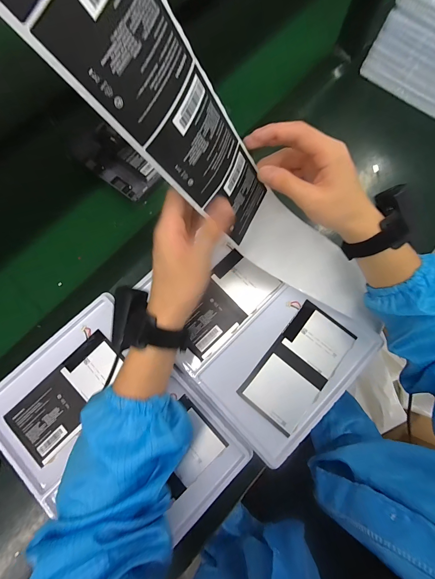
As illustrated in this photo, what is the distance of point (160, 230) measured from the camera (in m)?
0.254

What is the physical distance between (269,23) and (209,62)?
218mm

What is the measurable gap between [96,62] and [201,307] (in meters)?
0.297

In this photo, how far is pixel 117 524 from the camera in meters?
0.243

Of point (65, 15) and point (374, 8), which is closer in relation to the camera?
point (65, 15)

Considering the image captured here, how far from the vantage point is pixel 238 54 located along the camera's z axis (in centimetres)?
85.5

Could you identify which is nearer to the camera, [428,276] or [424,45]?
[428,276]

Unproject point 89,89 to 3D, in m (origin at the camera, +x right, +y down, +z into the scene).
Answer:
(-0.078, -0.122, 0.164)

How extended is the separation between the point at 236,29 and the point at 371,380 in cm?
111.7

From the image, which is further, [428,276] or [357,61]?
[357,61]

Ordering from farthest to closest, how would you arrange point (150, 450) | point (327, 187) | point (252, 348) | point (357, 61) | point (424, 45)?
point (357, 61) > point (424, 45) > point (252, 348) > point (327, 187) > point (150, 450)

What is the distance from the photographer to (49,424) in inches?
14.93

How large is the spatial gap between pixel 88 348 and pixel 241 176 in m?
0.325

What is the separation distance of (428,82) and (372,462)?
64.0 cm

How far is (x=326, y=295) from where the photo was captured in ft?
1.316

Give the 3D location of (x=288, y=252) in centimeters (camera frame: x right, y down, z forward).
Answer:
(9.9, -5.1, 37.6)

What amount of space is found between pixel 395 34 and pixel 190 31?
612mm

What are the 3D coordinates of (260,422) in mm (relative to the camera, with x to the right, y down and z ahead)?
(60, 185, 374)

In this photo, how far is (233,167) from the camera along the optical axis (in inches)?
10.83

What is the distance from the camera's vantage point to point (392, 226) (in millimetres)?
282

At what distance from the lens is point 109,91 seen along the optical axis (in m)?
0.170

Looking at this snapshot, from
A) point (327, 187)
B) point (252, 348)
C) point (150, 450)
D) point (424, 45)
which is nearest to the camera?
point (150, 450)

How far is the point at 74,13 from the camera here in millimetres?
143
